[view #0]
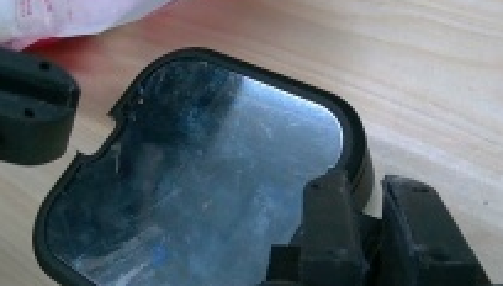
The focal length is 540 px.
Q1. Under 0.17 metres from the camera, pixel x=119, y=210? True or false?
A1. true

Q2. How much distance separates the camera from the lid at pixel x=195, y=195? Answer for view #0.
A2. The lid at pixel x=195, y=195 lies at roughly 0.115 metres from the camera.

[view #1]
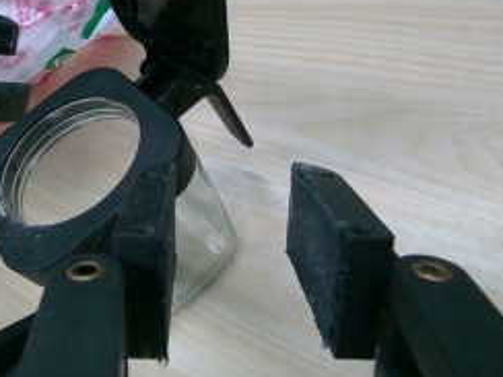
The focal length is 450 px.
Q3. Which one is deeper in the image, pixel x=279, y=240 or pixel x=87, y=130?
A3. Comparing pixel x=279, y=240 and pixel x=87, y=130, the more distant object is pixel x=87, y=130.

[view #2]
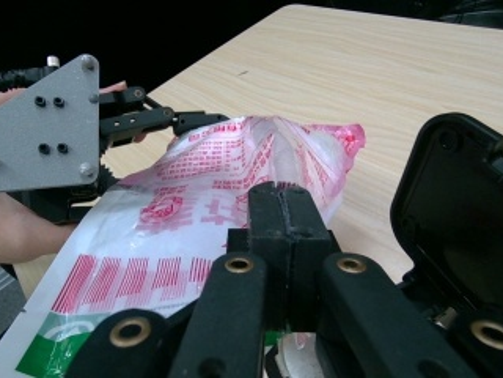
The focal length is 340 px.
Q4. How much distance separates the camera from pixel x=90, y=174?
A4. The distance from the camera to pixel x=90, y=174 is 0.145 metres.

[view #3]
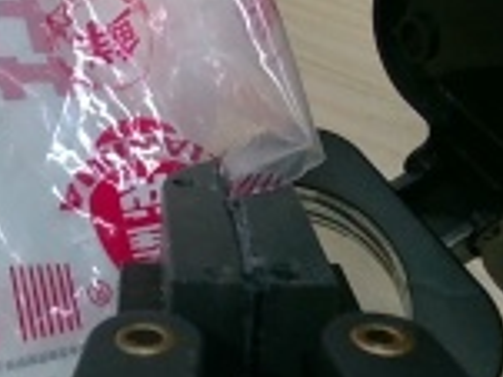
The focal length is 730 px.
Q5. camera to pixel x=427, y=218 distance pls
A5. Along the camera's viewing axis, pixel x=427, y=218 is 0.150 metres out.

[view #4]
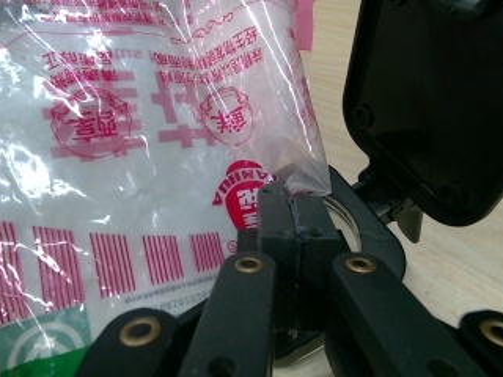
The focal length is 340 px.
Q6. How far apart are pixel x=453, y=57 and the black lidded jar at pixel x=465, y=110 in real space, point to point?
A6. The direct distance between pixel x=453, y=57 and the black lidded jar at pixel x=465, y=110 works out to 0.016 metres.

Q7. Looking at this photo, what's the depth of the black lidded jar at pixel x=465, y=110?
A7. Along the camera's viewing axis, the black lidded jar at pixel x=465, y=110 is 0.097 metres out.

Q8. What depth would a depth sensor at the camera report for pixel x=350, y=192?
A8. In camera coordinates, pixel x=350, y=192 has a depth of 0.145 metres.

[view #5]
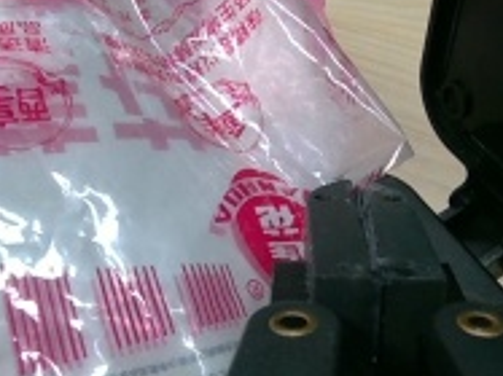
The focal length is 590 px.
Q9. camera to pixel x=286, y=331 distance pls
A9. The image puts pixel x=286, y=331 at a depth of 0.070 metres.

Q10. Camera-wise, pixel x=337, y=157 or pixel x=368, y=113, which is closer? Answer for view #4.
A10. Of pixel x=337, y=157 and pixel x=368, y=113, the lower depth value goes to pixel x=368, y=113.

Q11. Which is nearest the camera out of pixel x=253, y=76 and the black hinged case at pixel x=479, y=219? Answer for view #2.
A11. Weighing pixel x=253, y=76 against the black hinged case at pixel x=479, y=219 for camera distance, the nearer is the black hinged case at pixel x=479, y=219.

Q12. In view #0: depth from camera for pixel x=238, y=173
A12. The distance from the camera to pixel x=238, y=173 is 0.115 metres.

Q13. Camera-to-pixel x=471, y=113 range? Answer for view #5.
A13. The estimated depth of pixel x=471, y=113 from the camera is 0.140 metres.

